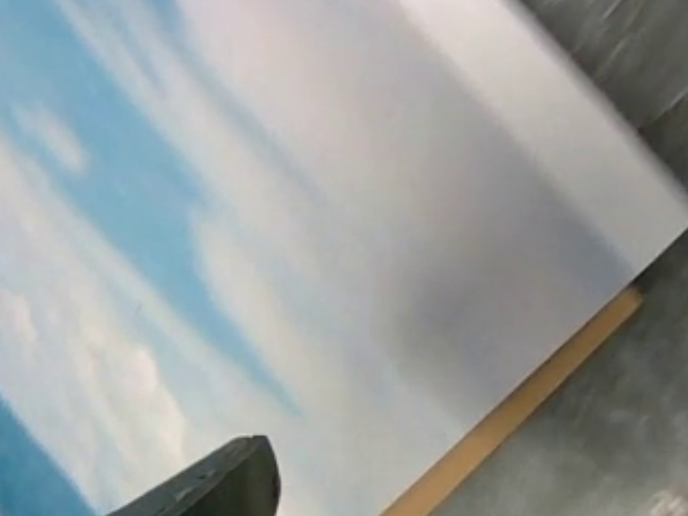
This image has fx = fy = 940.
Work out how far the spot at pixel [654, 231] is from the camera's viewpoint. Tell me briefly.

I'd say 14.4 cm.

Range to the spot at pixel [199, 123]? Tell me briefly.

I'd say 19.8 cm.

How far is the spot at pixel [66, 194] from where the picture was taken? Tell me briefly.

Around 22.5 cm.

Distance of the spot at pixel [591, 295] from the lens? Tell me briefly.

Roughly 15.1 cm.

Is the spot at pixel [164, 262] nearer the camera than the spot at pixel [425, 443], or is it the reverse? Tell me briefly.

The spot at pixel [425, 443] is closest.

